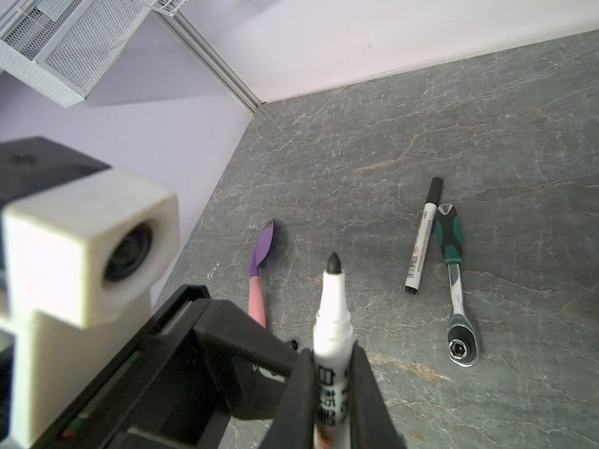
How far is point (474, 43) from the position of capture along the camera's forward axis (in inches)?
13.28

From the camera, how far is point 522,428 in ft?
0.608

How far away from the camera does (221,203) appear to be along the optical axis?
24.34 inches

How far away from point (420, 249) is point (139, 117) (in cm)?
60.8

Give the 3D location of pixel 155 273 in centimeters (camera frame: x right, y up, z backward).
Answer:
(-3.9, -1.3, -7.6)

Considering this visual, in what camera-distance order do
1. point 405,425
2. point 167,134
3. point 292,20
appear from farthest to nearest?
point 167,134, point 292,20, point 405,425

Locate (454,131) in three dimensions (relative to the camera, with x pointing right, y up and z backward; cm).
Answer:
(20.9, 11.8, -32.3)

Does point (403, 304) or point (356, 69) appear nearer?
point (403, 304)

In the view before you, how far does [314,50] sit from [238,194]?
320 millimetres

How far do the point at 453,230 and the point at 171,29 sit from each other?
693 millimetres

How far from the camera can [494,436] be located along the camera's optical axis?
0.636ft

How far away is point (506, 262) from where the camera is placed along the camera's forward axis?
23.1 centimetres

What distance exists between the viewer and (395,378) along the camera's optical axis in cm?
25.4

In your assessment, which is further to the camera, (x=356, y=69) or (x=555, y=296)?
(x=356, y=69)

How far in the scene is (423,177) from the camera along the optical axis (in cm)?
32.4

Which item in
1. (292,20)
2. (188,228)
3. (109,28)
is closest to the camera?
(109,28)

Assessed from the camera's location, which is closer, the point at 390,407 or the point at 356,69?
the point at 390,407

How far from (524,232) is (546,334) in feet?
0.290

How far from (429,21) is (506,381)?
0.429m

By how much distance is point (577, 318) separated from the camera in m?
0.187

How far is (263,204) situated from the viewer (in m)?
0.518

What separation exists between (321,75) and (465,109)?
1.063 ft

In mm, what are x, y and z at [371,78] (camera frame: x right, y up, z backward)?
(140, 261, -473)
